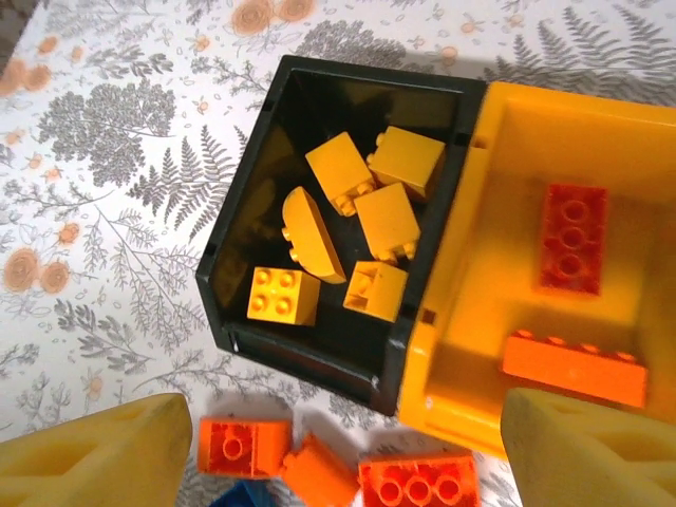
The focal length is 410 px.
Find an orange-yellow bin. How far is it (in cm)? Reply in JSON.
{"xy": [539, 137], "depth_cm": 21.8}
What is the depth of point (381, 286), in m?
0.24
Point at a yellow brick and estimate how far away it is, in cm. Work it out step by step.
Position in the image: (285, 295)
Edge pixels: (251, 291), (317, 300)
Size in the image = sqrt((317 - 251)^2 + (300 - 291)^2) = 67 px
True size ≈ 4.4 cm
Depth = focal length * true size / size in the image = 410 * 4.4 / 67 = 26.9 cm
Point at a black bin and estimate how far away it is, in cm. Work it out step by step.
Position in the image: (308, 83)
Edge pixels: (287, 372), (373, 68)
Size in the image = sqrt((373 - 287)^2 + (372 - 68)^2) = 316 px
True size ≈ 18.1 cm
Depth = focal length * true size / size in the image = 410 * 18.1 / 316 = 23.5 cm
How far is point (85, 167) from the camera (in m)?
0.37
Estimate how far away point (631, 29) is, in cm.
27.4
